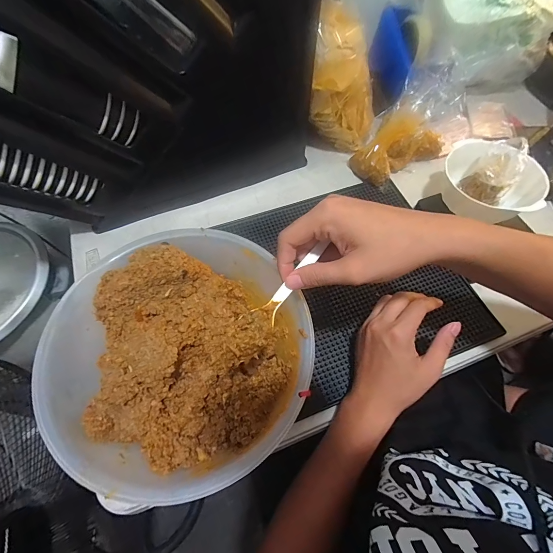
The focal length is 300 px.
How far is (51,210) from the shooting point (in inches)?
15.87

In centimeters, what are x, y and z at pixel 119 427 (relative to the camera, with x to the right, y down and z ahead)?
(-14.3, 13.7, 27.5)

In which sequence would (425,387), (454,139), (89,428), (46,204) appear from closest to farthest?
(89,428), (425,387), (46,204), (454,139)

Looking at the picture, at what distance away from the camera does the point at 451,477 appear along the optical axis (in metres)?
0.32

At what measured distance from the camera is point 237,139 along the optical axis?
45.3cm

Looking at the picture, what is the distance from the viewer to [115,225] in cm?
46.3

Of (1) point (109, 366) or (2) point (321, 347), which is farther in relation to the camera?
(2) point (321, 347)

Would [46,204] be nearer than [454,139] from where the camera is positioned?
Yes

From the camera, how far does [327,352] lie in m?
0.38

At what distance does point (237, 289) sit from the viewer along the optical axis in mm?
378

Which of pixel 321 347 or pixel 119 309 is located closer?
pixel 119 309

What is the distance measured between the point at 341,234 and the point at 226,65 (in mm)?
260

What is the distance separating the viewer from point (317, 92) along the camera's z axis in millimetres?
448

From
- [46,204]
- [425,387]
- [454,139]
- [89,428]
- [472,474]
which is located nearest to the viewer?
[89,428]

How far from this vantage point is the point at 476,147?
0.45 metres

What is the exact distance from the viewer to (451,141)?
551mm

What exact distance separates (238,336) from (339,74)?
402 millimetres

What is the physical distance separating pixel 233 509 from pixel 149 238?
883 millimetres

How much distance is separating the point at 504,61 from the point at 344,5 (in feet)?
1.02

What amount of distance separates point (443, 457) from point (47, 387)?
42.2cm

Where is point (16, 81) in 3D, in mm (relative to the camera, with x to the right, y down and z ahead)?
(-250, -187, 291)

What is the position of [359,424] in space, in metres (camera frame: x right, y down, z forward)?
(0.087, 0.154, 0.315)

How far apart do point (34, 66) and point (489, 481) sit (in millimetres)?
606
